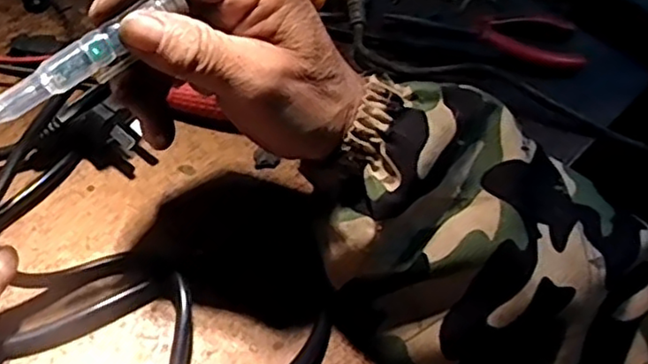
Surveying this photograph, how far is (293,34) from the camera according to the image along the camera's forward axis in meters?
0.270

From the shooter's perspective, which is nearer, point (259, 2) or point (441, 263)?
point (259, 2)

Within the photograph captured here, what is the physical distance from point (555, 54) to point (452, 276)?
25.3cm

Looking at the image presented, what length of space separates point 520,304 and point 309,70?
0.467 ft

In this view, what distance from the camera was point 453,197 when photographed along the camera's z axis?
0.312 m

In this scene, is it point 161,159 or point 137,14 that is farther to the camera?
point 161,159

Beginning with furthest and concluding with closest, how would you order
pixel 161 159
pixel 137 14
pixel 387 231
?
pixel 161 159 > pixel 387 231 > pixel 137 14

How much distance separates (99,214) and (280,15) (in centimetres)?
16.5

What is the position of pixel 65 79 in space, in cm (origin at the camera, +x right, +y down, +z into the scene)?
(-10.6, -4.2, 25.6)

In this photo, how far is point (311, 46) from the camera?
274mm

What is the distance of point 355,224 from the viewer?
0.302 metres

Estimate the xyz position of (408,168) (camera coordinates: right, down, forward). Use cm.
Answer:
(3.6, -0.7, 28.9)

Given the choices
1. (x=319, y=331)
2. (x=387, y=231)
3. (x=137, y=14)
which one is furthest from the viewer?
(x=319, y=331)

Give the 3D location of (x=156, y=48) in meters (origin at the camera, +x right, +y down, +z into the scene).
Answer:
(-0.068, -0.055, 0.257)

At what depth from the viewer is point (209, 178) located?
0.386 metres

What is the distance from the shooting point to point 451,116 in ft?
0.978

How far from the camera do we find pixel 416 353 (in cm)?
32.7

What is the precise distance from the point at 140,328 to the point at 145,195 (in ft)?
0.258

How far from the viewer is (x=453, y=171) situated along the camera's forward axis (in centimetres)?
30.6

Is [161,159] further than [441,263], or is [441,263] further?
[161,159]

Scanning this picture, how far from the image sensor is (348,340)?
347 millimetres

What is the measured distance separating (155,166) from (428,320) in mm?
176

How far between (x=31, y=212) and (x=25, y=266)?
33 millimetres
